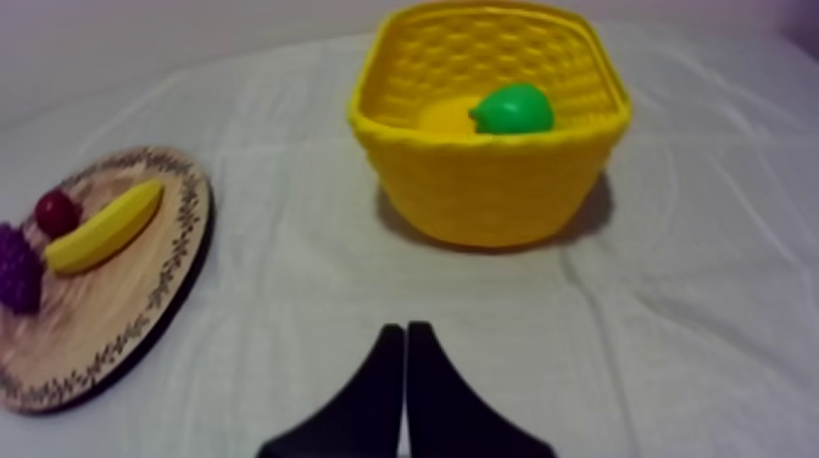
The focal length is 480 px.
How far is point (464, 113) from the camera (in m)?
0.440
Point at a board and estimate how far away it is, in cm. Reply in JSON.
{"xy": [110, 305], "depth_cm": 32.1}
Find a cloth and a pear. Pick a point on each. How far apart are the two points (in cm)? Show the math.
Cloth: pixel (683, 317), depth: about 28.3 cm
Pear: pixel (512, 109), depth: about 36.3 cm
Difference in the image plane: about 18.8 cm
Depth difference = 36.3 - 28.3 = 8.0 cm
Straight-line distance = sqrt(difference in the image plane^2 + depth difference^2) = sqrt(18.8^2 + 8.0^2) = 20.4 cm
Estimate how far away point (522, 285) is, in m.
0.313
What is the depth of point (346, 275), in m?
0.330
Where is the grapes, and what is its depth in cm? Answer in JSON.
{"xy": [15, 271], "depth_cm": 31.2}
